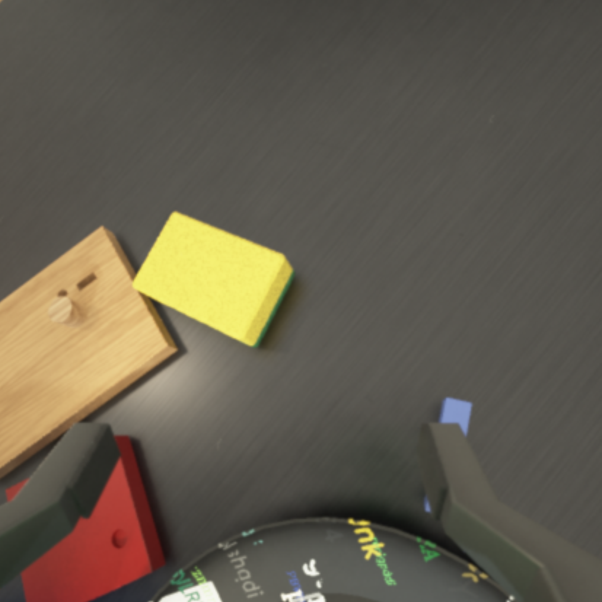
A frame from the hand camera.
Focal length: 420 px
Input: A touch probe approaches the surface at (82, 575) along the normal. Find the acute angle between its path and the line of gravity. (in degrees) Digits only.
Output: 0
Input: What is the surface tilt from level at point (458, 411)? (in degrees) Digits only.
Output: 0
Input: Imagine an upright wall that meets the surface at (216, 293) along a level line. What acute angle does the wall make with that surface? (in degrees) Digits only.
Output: 90
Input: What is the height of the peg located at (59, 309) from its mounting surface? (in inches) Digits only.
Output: 0.6
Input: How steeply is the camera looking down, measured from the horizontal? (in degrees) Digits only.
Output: 67
